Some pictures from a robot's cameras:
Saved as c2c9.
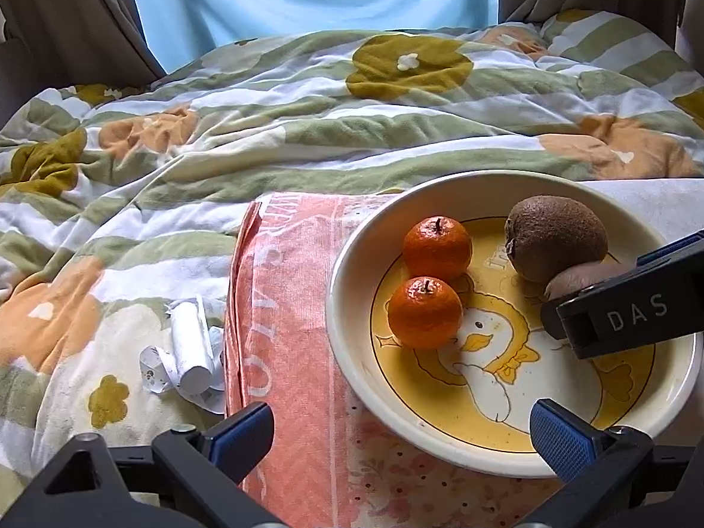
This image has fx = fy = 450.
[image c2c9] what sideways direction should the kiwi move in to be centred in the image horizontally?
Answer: left
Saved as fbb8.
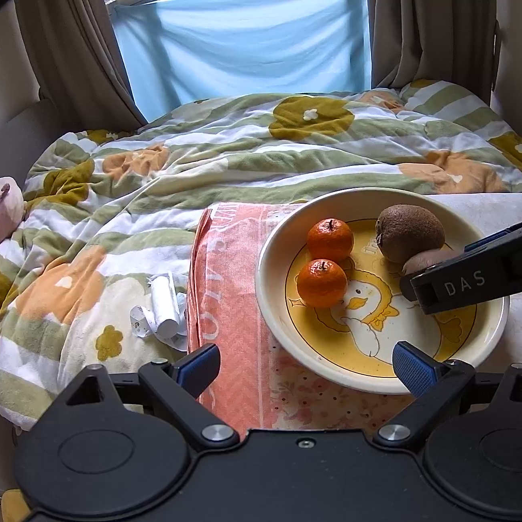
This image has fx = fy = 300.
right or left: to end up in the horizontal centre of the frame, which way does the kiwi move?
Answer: left
